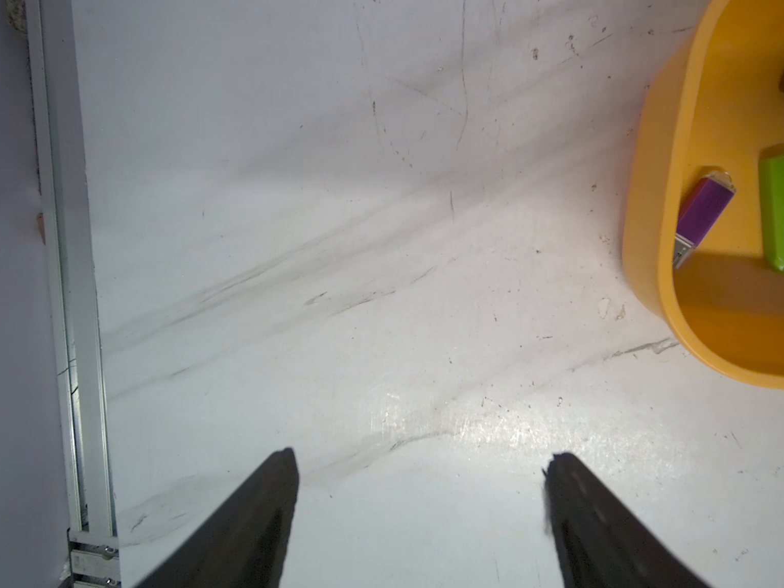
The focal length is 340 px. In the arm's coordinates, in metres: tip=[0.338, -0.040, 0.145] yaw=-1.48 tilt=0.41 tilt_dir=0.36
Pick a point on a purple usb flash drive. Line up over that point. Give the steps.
Purple usb flash drive: at (711, 195)
Spot straight below the gripper: (450, 345)
Error right in the picture ≈ 0.141 m
Error up in the picture ≈ 0.085 m
Picture right, in the arm's axes = (cos(yaw), sin(yaw)) = (cos(-1.48), sin(-1.48)) = (0.091, -0.996)
Picture up, in the arm's axes = (-sin(yaw), cos(yaw)) = (0.996, 0.091)
Move = error right × picture right + error up × picture up = 0.141 × (0.091, -0.996) + 0.085 × (0.996, 0.091) = (0.097, -0.133) m
New position = tip + move = (0.338, -0.040) + (0.097, -0.133) = (0.435, -0.173) m
Length of the move = √(0.097² + (-0.133)²) = 0.165 m
Lined up before the move (within 0.02 m)? 0.165 ≥ 0.02, so no
